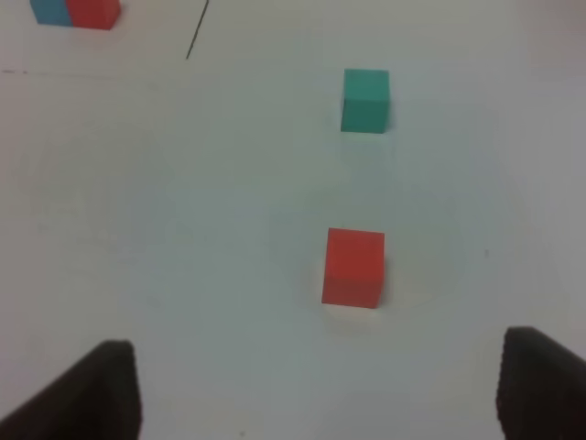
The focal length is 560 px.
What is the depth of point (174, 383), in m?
0.367
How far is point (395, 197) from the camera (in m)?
0.474
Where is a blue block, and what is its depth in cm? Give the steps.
Pixel: (58, 18)
Edges: (34, 13), (68, 13)
Apparent span = 68 - 34 = 34 px
Actual span ~ 3.8 cm
Distance = focal length * actual span / apparent span = 560 * 3.8 / 34 = 62.6 cm
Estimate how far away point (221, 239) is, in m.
0.441
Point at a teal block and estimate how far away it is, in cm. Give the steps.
Pixel: (367, 89)
Edges: (365, 132), (368, 70)
Apparent span = sqrt((368 - 365)**2 + (132 - 70)**2) = 62 px
Actual span ~ 5.6 cm
Distance = focal length * actual span / apparent span = 560 * 5.6 / 62 = 50.6 cm
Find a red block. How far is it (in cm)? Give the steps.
Pixel: (354, 257)
Edges: (351, 305), (358, 231)
Apparent span = sqrt((358 - 351)**2 + (305 - 231)**2) = 74 px
Actual span ~ 5.4 cm
Distance = focal length * actual span / apparent span = 560 * 5.4 / 74 = 40.9 cm
